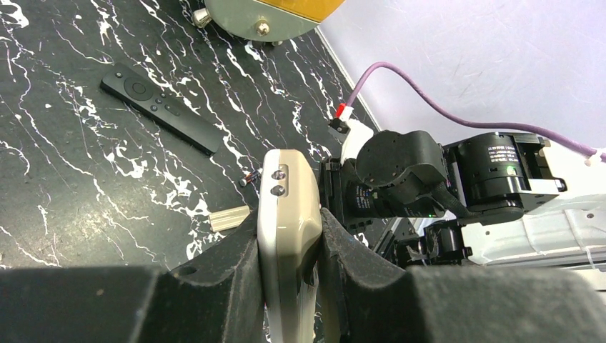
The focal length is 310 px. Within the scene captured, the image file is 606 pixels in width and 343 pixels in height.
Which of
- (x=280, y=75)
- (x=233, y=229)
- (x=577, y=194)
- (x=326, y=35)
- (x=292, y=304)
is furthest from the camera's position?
(x=326, y=35)

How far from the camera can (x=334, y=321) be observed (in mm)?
77

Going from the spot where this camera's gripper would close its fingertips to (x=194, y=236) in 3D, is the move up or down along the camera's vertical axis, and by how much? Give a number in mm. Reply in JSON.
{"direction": "down", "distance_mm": 54}

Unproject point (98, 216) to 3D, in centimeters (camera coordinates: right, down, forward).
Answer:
(-19.5, 4.2, 30.0)

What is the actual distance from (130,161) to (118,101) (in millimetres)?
73

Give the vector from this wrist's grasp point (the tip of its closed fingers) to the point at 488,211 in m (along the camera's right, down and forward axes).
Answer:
(0.181, 0.017, 0.137)

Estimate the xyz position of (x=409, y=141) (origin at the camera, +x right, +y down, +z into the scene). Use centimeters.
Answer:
(10.0, -3.0, 27.4)

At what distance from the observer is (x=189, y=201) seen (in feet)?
1.209

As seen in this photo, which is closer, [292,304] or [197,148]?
[292,304]

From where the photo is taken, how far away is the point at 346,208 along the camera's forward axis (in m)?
0.380

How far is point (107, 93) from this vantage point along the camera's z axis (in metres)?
0.347

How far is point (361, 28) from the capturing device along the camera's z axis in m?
0.722

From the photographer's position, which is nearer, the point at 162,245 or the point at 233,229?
the point at 162,245

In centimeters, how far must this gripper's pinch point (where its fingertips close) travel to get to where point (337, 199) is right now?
23.6

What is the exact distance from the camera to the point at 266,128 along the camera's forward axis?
1.626ft

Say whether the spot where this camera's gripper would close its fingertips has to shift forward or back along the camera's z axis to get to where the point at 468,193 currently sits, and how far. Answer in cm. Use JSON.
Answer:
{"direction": "forward", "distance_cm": 14.8}

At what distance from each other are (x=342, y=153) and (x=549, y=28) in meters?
0.476

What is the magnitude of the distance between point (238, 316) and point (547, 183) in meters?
0.314

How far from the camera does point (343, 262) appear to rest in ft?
0.264

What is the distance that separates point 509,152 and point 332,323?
0.284 meters

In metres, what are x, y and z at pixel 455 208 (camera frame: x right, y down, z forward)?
(0.157, 0.033, 0.304)

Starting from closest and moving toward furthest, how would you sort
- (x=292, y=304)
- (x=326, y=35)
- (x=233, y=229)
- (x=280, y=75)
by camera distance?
(x=292, y=304)
(x=233, y=229)
(x=280, y=75)
(x=326, y=35)

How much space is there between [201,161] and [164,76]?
124 millimetres

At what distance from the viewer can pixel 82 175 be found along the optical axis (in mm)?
304

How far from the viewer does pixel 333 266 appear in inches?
3.17

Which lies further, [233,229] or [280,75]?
[280,75]

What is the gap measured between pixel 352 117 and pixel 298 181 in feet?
1.960
